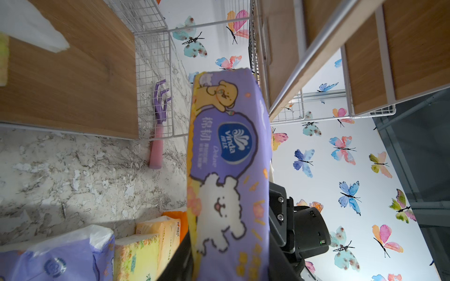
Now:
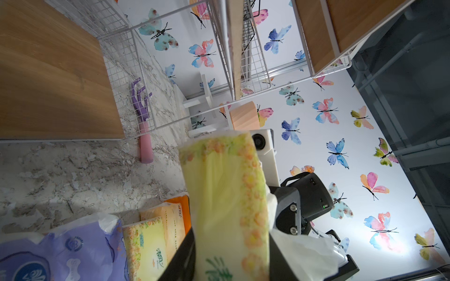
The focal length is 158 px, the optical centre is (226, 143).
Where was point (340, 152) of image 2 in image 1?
[353, 195]
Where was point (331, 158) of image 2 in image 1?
[343, 200]
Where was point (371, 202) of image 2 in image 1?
[382, 258]
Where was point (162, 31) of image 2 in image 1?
[195, 39]
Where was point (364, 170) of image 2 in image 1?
[377, 221]
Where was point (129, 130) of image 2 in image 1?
[144, 130]
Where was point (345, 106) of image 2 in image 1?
[363, 148]
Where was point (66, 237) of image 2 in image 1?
[47, 258]
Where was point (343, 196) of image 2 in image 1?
[351, 245]
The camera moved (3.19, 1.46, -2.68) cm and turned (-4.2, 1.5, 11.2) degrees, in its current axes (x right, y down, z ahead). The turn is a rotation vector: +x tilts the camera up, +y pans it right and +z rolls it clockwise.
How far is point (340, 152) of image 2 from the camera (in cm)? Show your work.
In image 1: (353, 195)
Lens distortion: small
With the camera's turn undone = (353, 195) rotated by (4.2, -1.5, -11.2) degrees = (351, 157)
Parallax in x = 351 - 340 = 11 px
Pixels from centre = 351 - 226 = 125 px
Depth = (focal length × move right - pixels from centre × move ahead) / parallax = (158 × 3.19 - 125 × (-2.68)) / 11 = (504.02 - (-335)) / 11 = 839.02 / 11 = 76.3 cm
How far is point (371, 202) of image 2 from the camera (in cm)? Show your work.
In image 1: (382, 258)
Lens distortion: small, but non-square pixels can throw off triangulation
Depth by eye ≈ 70.8 cm
